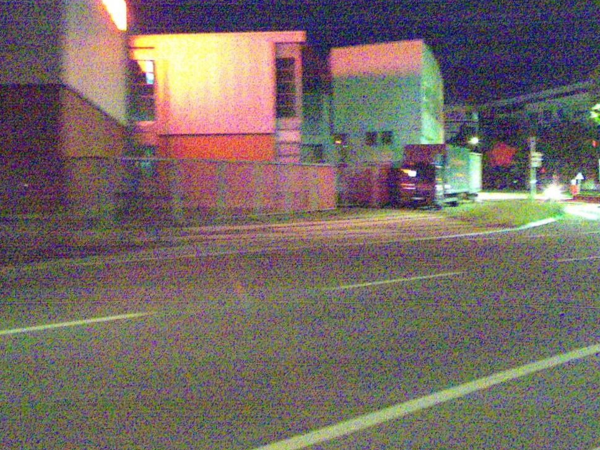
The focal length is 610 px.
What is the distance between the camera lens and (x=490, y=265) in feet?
35.0

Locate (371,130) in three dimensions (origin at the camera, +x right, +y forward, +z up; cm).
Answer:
(522, 4705, 690)

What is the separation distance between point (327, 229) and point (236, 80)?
60.5 feet

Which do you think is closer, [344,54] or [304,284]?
[304,284]

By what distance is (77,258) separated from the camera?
9443 mm

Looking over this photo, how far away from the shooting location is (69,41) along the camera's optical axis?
19.0 meters

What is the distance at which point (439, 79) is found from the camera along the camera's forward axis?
6261 cm

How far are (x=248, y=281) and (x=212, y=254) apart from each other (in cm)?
264

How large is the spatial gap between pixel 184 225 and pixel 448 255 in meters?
8.43

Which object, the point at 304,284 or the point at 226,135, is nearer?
the point at 304,284

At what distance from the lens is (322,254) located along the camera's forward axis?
11277 millimetres

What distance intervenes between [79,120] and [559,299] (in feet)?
57.7

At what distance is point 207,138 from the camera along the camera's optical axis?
33528mm

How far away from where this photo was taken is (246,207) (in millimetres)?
27477

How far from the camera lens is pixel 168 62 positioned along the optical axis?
32858 mm

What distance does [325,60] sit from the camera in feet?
164

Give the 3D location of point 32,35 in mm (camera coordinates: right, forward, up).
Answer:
(-8344, 17789, 5695)

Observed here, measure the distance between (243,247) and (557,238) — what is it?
8.37m

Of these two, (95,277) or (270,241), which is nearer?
(95,277)

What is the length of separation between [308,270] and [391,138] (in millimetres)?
38445

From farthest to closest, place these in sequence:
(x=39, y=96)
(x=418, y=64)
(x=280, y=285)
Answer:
(x=418, y=64), (x=39, y=96), (x=280, y=285)

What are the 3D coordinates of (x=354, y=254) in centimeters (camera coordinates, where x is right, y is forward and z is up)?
(95, 1146, -50)

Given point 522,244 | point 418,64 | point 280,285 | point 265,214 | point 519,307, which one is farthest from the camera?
point 418,64
